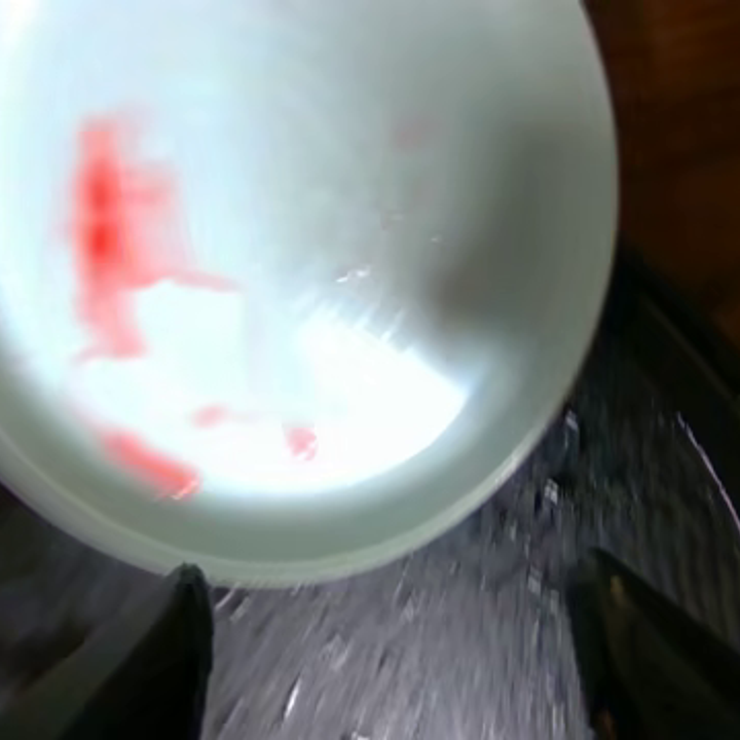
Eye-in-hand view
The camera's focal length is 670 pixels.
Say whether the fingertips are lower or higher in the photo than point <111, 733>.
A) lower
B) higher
B) higher
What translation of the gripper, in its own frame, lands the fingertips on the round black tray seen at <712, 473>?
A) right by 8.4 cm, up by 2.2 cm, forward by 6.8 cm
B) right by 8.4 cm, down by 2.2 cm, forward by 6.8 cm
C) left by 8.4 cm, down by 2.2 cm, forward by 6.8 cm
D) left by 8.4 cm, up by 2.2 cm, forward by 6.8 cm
B) right by 8.4 cm, down by 2.2 cm, forward by 6.8 cm
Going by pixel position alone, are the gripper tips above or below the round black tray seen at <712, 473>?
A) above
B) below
B) below
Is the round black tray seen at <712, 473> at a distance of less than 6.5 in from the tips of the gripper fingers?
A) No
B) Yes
B) Yes
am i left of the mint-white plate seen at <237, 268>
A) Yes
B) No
B) No
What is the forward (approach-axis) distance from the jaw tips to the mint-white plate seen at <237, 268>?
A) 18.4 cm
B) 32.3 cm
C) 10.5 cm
C) 10.5 cm
